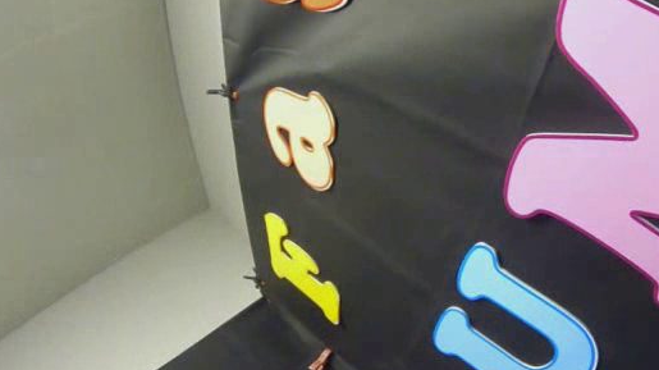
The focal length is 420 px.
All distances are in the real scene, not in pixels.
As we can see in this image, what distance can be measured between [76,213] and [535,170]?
2.305 m

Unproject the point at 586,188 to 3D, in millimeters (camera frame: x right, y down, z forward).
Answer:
(275, -7, 382)

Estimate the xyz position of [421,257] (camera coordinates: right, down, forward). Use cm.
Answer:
(15.3, 13.5, 65.8)

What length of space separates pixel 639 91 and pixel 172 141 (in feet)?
7.728

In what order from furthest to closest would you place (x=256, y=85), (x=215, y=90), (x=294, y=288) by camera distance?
(x=294, y=288)
(x=215, y=90)
(x=256, y=85)

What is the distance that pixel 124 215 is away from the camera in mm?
2270

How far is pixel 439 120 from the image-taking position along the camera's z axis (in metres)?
0.526

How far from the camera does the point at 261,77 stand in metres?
0.843

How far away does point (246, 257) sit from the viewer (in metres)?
2.212

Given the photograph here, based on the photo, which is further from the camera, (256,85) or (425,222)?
(256,85)

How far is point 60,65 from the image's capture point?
1619 millimetres

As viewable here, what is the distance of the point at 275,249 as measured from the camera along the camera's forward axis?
1146 mm

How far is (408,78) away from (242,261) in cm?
186.3

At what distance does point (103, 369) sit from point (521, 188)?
6.749ft

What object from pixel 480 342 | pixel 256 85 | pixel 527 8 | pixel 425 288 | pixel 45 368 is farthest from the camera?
pixel 45 368

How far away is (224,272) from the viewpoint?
7.042 feet

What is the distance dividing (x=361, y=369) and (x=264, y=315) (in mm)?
459

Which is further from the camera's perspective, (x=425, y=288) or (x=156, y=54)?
(x=156, y=54)

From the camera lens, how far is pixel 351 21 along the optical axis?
0.579 metres

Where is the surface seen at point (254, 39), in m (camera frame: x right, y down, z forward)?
(-0.160, -0.352, 0.806)

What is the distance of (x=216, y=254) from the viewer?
7.416 feet

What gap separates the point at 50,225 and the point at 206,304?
1042 mm

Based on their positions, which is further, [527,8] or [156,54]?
[156,54]
